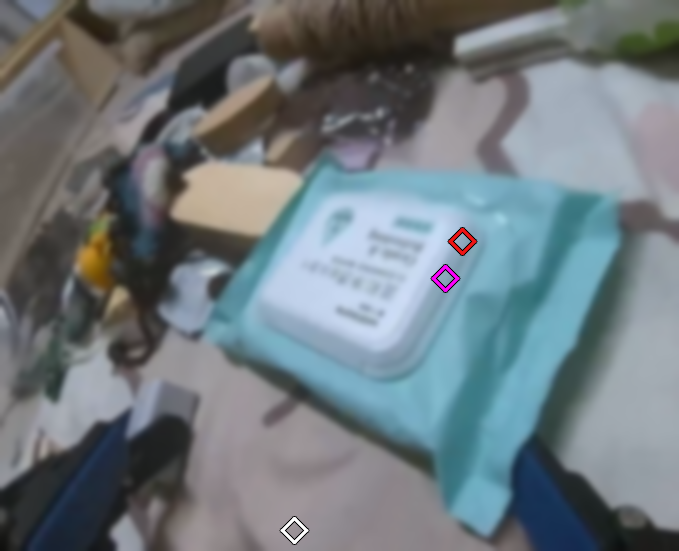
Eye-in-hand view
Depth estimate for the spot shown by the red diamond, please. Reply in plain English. Its depth is about 12.4 cm.
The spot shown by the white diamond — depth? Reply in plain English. That's 12.8 cm.
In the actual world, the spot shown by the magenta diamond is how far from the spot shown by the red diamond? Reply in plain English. That's roughly 1.3 cm.
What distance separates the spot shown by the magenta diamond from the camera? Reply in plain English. It's roughly 12.1 cm from the lens.
